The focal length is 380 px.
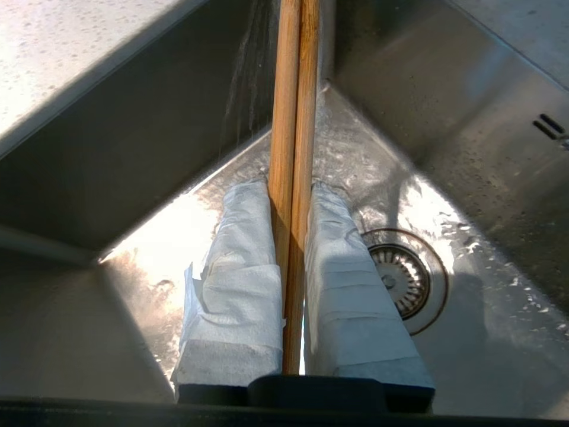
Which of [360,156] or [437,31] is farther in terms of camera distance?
[360,156]

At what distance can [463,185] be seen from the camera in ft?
1.357

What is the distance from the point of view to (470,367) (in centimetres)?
39.7

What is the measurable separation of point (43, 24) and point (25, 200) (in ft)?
0.490

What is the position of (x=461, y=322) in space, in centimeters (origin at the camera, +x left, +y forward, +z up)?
(-18.1, 40.9, -11.2)

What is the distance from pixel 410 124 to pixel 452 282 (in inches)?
6.83

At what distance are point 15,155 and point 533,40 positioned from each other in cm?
38.7

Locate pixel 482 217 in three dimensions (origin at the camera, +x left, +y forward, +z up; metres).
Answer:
(-0.205, 0.418, -0.004)

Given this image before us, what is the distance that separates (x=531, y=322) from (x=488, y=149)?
18.4 centimetres

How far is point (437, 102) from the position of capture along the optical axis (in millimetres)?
365

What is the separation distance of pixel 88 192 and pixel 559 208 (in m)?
0.424

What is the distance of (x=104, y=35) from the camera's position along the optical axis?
0.284 m

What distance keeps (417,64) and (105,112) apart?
27.8 cm

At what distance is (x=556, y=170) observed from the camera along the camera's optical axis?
312 millimetres

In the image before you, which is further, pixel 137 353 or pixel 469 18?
pixel 137 353

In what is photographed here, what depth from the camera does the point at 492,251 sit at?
422 mm

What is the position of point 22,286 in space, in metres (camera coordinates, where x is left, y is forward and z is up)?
(0.231, 0.314, -0.064)

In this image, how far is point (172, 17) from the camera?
11.45 inches

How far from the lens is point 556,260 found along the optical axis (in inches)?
14.61

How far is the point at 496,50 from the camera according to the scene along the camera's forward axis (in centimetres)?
28.6

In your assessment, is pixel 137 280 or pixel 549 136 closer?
pixel 549 136
